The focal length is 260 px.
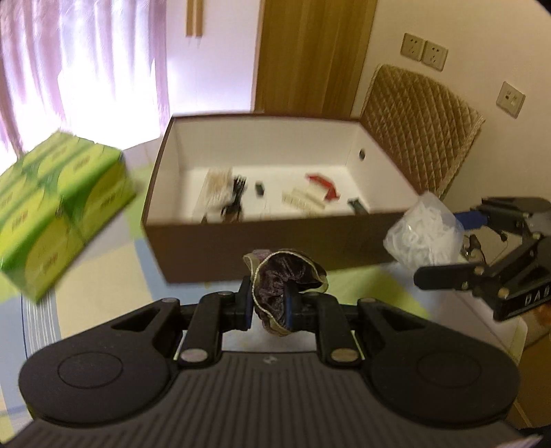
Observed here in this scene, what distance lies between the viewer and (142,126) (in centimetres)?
126.3

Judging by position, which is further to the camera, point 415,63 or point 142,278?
point 415,63

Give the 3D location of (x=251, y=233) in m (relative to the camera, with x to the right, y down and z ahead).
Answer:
(-0.018, 0.013, 0.247)

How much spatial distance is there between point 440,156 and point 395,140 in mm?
178

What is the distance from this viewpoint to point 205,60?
30.58 inches

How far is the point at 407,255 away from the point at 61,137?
0.561 metres

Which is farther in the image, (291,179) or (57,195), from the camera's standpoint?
(291,179)

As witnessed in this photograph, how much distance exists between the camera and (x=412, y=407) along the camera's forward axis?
37mm

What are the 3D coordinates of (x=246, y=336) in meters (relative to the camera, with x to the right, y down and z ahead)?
(-0.027, 0.133, 0.270)

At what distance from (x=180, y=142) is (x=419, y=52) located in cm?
81.9

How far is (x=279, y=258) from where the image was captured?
0.139 m

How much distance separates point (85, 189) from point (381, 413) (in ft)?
1.253

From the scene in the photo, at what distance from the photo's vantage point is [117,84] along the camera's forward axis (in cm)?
100.4

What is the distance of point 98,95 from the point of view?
0.976 meters

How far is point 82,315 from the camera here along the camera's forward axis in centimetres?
24.7

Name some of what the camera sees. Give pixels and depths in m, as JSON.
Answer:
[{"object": "brown box", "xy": [276, 241], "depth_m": 0.264}, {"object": "green tissue packs", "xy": [59, 207], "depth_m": 0.249}]

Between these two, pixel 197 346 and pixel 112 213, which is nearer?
pixel 197 346

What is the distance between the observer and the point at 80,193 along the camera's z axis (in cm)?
27.9
